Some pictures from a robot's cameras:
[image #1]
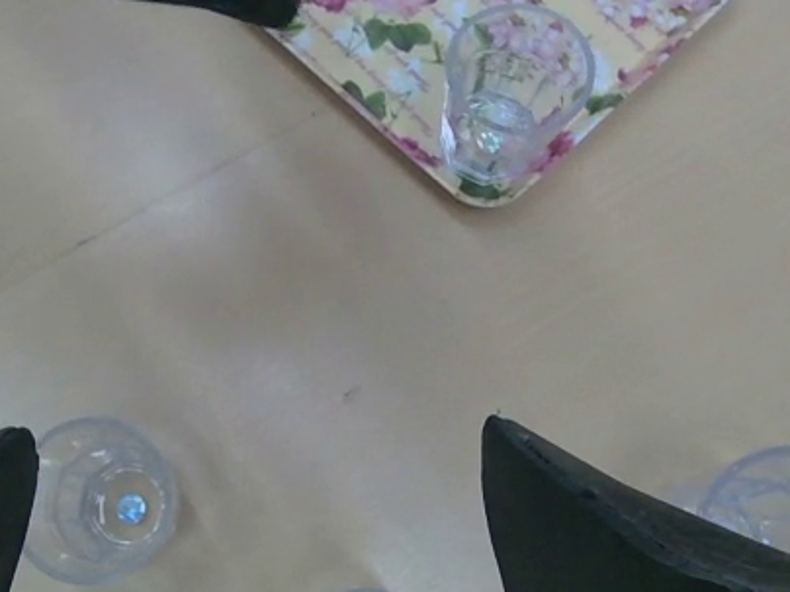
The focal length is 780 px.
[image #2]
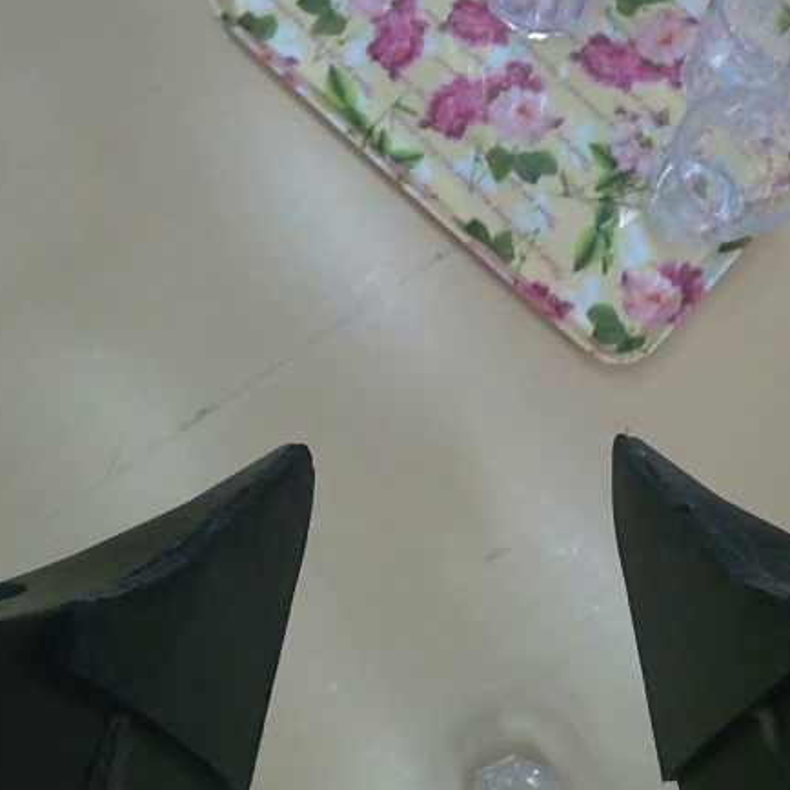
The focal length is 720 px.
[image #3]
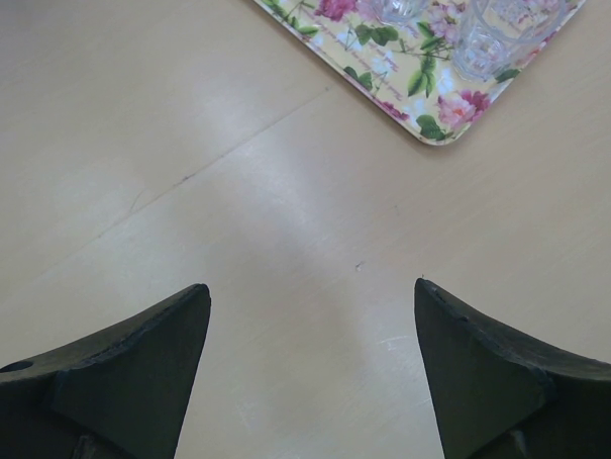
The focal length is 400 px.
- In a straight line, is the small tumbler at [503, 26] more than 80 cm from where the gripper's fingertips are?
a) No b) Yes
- a
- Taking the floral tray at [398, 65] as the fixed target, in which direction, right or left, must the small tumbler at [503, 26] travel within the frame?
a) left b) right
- a
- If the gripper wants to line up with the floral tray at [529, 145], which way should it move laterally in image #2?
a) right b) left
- a
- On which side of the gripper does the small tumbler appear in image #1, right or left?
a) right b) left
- a
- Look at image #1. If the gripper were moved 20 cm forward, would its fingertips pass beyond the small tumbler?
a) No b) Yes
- a
